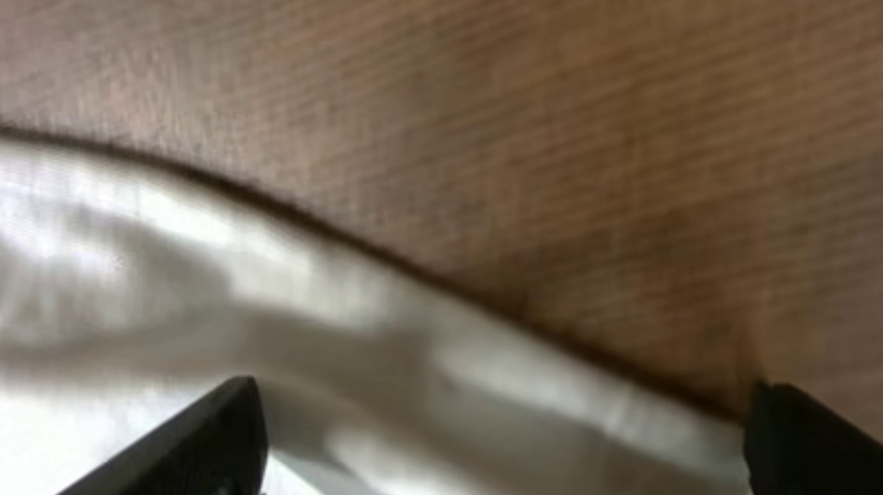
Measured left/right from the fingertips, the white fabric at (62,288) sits 3 inches to the left.
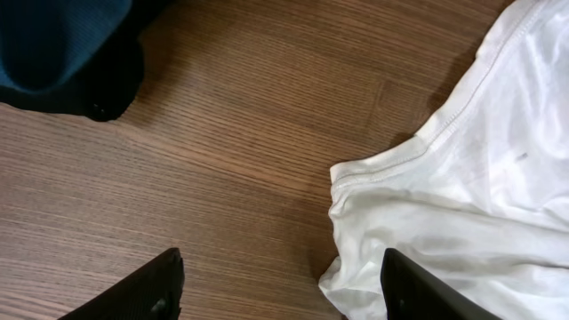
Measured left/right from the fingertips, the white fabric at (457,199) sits 5 inches to the right.
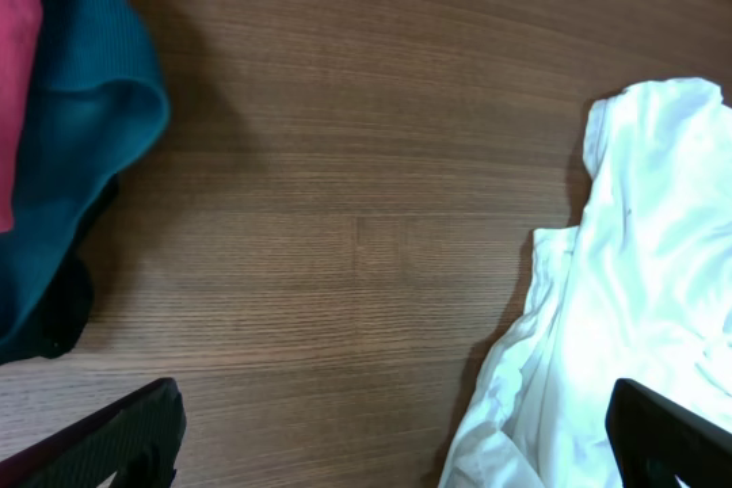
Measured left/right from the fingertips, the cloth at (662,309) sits 9 inches to the right.
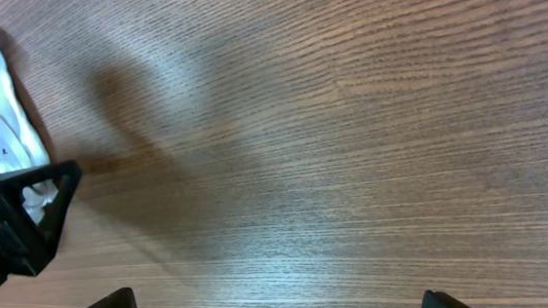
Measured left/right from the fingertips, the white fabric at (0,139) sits 10 inches to the left.
